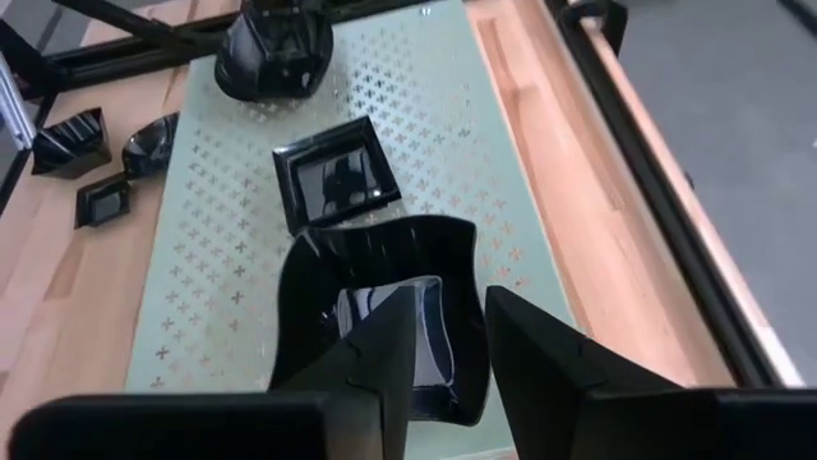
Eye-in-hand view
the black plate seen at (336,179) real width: 6.2 cm
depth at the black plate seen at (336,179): 23.4 cm
